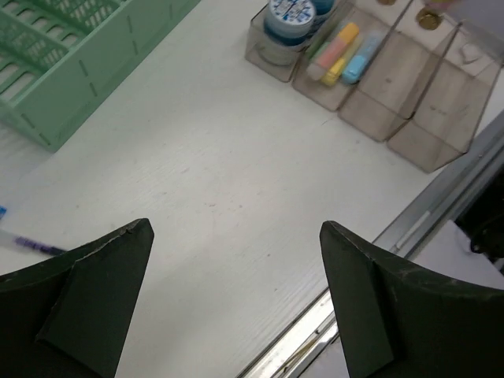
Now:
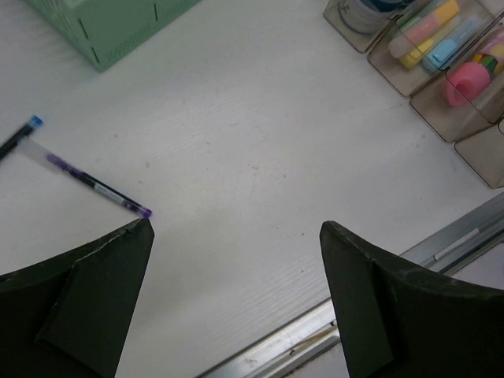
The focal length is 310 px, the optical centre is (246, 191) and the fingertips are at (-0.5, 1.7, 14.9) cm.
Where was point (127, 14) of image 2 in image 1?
[67, 98]
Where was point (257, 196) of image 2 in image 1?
[219, 231]
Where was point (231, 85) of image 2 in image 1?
[175, 136]
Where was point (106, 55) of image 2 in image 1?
[55, 137]
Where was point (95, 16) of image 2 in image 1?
[37, 107]
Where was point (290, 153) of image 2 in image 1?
[241, 185]
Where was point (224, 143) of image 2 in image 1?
[179, 190]
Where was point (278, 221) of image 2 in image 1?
[243, 249]
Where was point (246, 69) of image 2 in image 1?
[187, 119]
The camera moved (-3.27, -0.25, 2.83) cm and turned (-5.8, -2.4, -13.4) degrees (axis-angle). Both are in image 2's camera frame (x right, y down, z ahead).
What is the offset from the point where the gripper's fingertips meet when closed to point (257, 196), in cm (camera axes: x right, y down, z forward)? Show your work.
Same point in image 1: (219, 231)
Lens distortion: small
Corrected for the turn = (219, 231) rotated by (5.8, 2.4, 13.4) degrees = (227, 194)
Disparity in x = 227 - 257 = -30 px
Pixels from centre = 227 - 246 = -19 px
Depth = (focal length × move right - pixels from centre × move ahead) / disparity = (310 × (-3.27) - (-19) × 2.83) / (-30) = (-1013.7 - (-53.77)) / (-30) = -959.93 / (-30) = 32.0 cm
Right of the camera = (x - centre x) × depth / focal length = (257 - 246) × 32.0 / 310 = 1.1 cm
Down from the camera = (y - centre y) × depth / focal length = (196 - 191) × 32.0 / 310 = 0.5 cm
From the fingertips = (right, down, depth) - fingertips = (1.1, 0.5, 32.0) - (-0.5, 1.7, 14.9) = (1.6, -1.2, 17.1) cm
If I closed now, would that point be between the fingertips? no
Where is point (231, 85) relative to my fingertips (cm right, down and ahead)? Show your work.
Same point in image 1: (175, 136)
Lens distortion: small
Corrected for the turn = (175, 136) rotated by (5.8, 2.4, 13.4) degrees = (205, 90)
Disparity in x = 205 - 231 = -26 px
Pixels from centre = 205 - 246 = -41 px
Depth = (focal length × move right - pixels from centre × move ahead) / disparity = (310 × (-3.27) - (-41) × 2.83) / (-26) = (-1013.7 - (-116.03)) / (-26) = -897.67 / (-26) = 34.5 cm
Right of the camera = (x - centre x) × depth / focal length = (231 - 246) × 34.5 / 310 = -1.7 cm
Down from the camera = (y - centre y) × depth / focal length = (85 - 191) × 34.5 / 310 = -11.8 cm
From the fingertips = (right, down, depth) - fingertips = (-1.7, -11.8, 34.5) - (-0.5, 1.7, 14.9) = (-1.2, -13.5, 19.6) cm
If I closed now, would that point be between the fingertips? no
